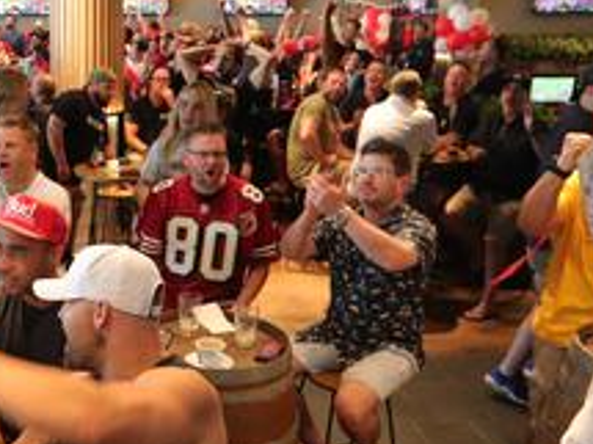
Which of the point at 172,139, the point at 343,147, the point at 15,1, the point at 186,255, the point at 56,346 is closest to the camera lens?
the point at 56,346

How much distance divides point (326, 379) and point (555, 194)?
4.18 ft

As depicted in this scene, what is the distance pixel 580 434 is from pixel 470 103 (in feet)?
15.6

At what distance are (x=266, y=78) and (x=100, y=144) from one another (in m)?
2.27

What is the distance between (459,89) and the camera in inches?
276

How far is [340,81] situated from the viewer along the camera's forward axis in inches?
308

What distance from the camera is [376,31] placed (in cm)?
949

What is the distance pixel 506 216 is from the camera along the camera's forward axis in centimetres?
601

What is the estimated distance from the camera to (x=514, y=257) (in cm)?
643

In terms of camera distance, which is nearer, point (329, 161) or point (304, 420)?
point (304, 420)

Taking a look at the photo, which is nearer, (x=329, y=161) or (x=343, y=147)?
(x=329, y=161)

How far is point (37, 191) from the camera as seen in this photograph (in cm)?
334

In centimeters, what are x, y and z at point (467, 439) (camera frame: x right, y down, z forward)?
(84, 118, 463)

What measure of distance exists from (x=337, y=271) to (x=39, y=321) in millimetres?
1509

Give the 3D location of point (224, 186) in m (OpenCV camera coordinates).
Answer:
(-0.36, -0.17, 3.56)

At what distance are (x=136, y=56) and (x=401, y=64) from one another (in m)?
3.81

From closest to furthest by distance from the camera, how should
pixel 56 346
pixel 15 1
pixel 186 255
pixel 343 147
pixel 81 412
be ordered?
pixel 81 412 → pixel 56 346 → pixel 186 255 → pixel 343 147 → pixel 15 1

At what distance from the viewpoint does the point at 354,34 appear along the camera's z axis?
33.7ft

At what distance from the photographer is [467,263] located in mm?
6639

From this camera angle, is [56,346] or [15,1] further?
[15,1]

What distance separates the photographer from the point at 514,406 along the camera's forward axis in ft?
16.6

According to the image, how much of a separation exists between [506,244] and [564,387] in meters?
2.94

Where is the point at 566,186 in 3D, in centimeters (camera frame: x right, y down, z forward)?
(110, -18, 370)
